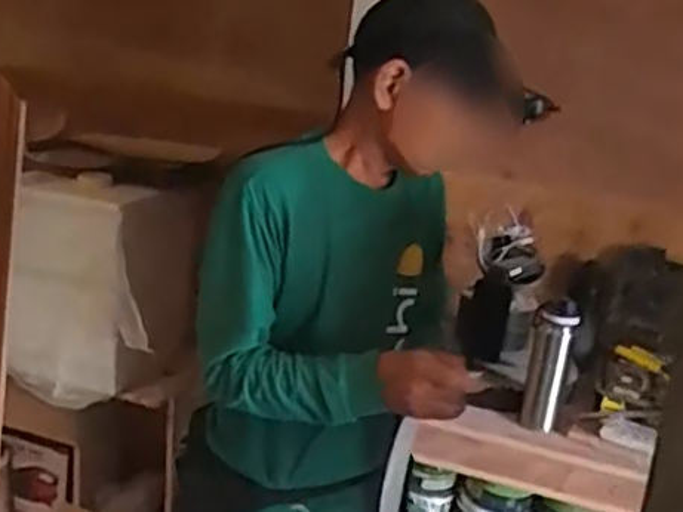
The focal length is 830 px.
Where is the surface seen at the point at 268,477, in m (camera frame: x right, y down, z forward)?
(-0.106, 0.322, 1.211)

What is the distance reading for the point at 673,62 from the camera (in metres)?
1.848

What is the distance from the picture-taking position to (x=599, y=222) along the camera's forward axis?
196.5cm

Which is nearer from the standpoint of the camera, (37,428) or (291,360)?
(291,360)

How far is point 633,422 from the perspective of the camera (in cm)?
166.4

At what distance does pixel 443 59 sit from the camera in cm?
107.9

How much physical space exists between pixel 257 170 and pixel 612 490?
3.096 ft

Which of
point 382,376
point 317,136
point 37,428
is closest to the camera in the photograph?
point 382,376

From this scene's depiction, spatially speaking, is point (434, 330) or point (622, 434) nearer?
point (434, 330)

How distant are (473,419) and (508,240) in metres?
0.378

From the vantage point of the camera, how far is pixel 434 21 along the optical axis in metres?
1.049

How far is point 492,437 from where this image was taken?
5.484 feet

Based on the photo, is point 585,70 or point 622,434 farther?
point 585,70

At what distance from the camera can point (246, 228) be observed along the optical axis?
1.120 m

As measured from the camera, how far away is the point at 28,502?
251.3 cm

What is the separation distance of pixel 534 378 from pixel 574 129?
2.002 feet

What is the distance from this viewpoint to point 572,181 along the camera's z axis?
1.961m

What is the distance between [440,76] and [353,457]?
0.552m

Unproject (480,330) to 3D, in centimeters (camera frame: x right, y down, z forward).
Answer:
(29.7, 16.0, 179.4)

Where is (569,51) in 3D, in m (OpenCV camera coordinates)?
(0.497, -0.447, 1.835)

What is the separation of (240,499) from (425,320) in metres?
0.400

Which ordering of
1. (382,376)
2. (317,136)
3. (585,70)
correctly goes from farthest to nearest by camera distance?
(585,70), (317,136), (382,376)

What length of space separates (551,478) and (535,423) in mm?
110
